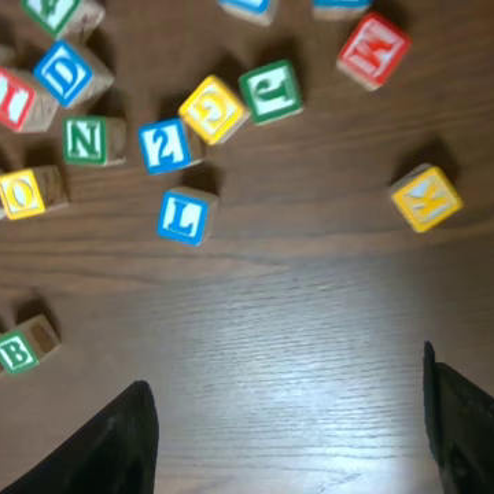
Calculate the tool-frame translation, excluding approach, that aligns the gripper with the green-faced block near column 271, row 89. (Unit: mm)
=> To center the green-faced block near column 271, row 89 on the tool axis, the gripper moves 5mm to the left and 45mm up.
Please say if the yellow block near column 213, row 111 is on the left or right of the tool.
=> Left, that's it.
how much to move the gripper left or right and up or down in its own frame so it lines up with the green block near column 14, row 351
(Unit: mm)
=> To line the gripper up with the green block near column 14, row 351 in its own frame, it should move 201mm to the left and 142mm down.
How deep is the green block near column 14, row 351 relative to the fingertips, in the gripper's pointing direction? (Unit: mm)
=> Estimated 198mm.
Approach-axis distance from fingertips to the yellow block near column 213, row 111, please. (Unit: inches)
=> Around 8.2in to go.
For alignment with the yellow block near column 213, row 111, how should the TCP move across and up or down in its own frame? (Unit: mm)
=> The sideways and vertical offset from the gripper's axis to the yellow block near column 213, row 111 is 40mm to the left and 32mm up.
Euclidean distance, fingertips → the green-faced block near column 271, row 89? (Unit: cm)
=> 21.2cm away.
